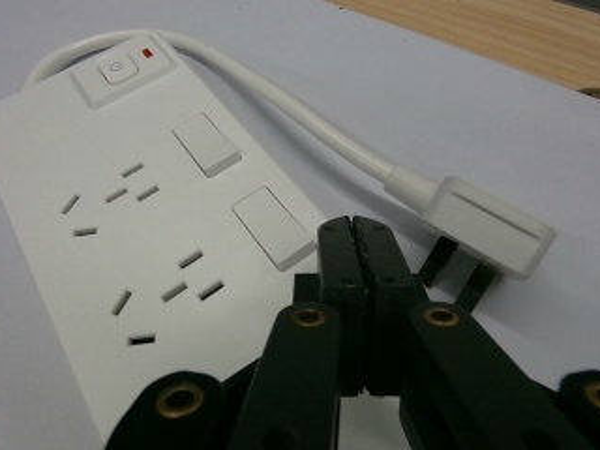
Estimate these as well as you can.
Where along the depth axis is the surface at (x=70, y=134), counting from the camera, in millimeters? Roughly is fine. Just the number. Answer: 158
Depth reading at the surface at (x=593, y=323), in millimeters? Roughly is fine. Just the number. Answer: 130
Estimate, in the real 3D scene, the distance from the white plug @ (x=486, y=225) to the power strip @ (x=109, y=225). I need it in millimeters. Roughly is fine. Just the number. Answer: 117
distance from camera to the surface at (x=212, y=261), in millimeters? Roughly is fine. Just the number. Answer: 125
Work out how far the surface at (x=252, y=194) is from the camera's viewpoint. I need it in millimeters. Roughly is fine. Just the number. Answer: 136
What distance separates the surface at (x=593, y=323) from the surface at (x=70, y=134), in millimeters? Roughly is fine. Just the number. Answer: 198
Tell which is farther away: the white plug @ (x=486, y=225) or the power strip @ (x=109, y=225). Answer: power strip
dist the surface at (x=212, y=261) to the surface at (x=580, y=160), in millimeters? Roughly is fine. Just the number. Answer: 151
